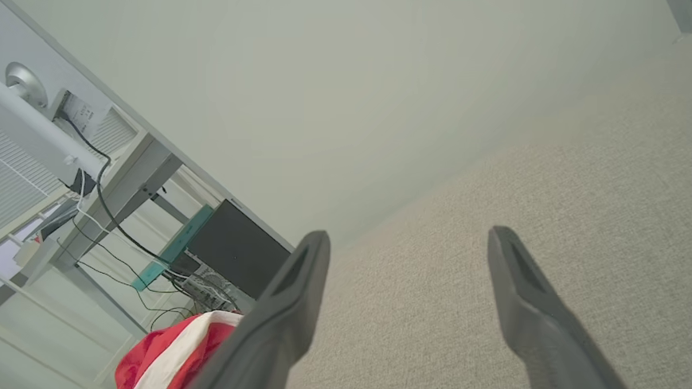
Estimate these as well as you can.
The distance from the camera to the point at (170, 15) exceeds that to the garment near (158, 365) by 31 cm.
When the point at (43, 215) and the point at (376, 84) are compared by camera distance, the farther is the point at (43, 215).
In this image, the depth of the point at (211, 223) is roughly 185 cm.
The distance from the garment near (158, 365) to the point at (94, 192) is 89 cm.
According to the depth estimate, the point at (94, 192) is 122 cm from the camera.
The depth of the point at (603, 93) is 39 cm.
